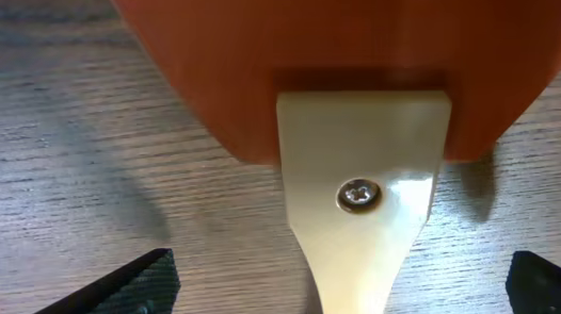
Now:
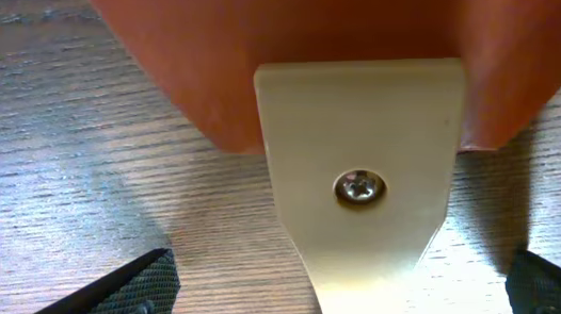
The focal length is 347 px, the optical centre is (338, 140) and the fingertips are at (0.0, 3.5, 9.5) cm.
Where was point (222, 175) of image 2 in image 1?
[230, 179]
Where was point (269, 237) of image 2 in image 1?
[271, 235]
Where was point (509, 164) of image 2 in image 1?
[479, 170]
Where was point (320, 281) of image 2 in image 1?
[321, 275]
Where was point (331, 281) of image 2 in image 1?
[330, 275]
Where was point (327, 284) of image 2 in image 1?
[327, 278]
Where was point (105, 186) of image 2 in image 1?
[118, 191]
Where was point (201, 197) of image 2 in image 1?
[209, 199]
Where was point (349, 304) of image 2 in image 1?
[345, 294]
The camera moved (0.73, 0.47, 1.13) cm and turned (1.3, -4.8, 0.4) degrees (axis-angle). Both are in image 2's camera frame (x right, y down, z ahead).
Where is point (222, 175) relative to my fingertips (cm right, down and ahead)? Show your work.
In image 1: (230, 179)
Lens distortion: small
With the camera's turn undone = (230, 179) rotated by (-1.3, 4.8, -0.4) degrees = (261, 187)
Shift in x = 261 - 222 = 39 px
Pixels from centre = 261 - 338 = -77 px
Depth = (focal length * move right - pixels from centre * move ahead) / shift = (347 * 0.73 - (-77) * 1.13) / 39 = (253.31 - (-87.01)) / 39 = 340.32 / 39 = 8.7 cm
Right of the camera = (x - centre x) * depth / focal length = (222 - 338) * 8.7 / 347 = -2.9 cm
Down from the camera = (y - centre y) * depth / focal length = (175 - 140) * 8.7 / 347 = 0.9 cm
Offset = (right, down, depth) - fingertips = (-2.9, 0.9, 8.7) - (0.0, 3.5, 9.5) = (-2.9, -2.6, -0.8) cm
Between the fingers? no
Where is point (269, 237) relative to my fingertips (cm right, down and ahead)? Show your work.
In image 1: (271, 235)
Lens distortion: small
With the camera's turn undone = (271, 235) rotated by (-1.3, 4.8, -0.4) degrees = (301, 243)
Shift in x = 301 - 269 = 32 px
Pixels from centre = 301 - 338 = -37 px
Depth = (focal length * move right - pixels from centre * move ahead) / shift = (347 * 0.73 - (-37) * 1.13) / 32 = (253.31 - (-41.81)) / 32 = 295.12 / 32 = 9.2 cm
Right of the camera = (x - centre x) * depth / focal length = (269 - 338) * 9.2 / 347 = -1.8 cm
Down from the camera = (y - centre y) * depth / focal length = (237 - 140) * 9.2 / 347 = 2.6 cm
Offset = (right, down, depth) - fingertips = (-1.8, 2.6, 9.2) - (0.0, 3.5, 9.5) = (-1.8, -0.9, -0.3) cm
Between the fingers? yes
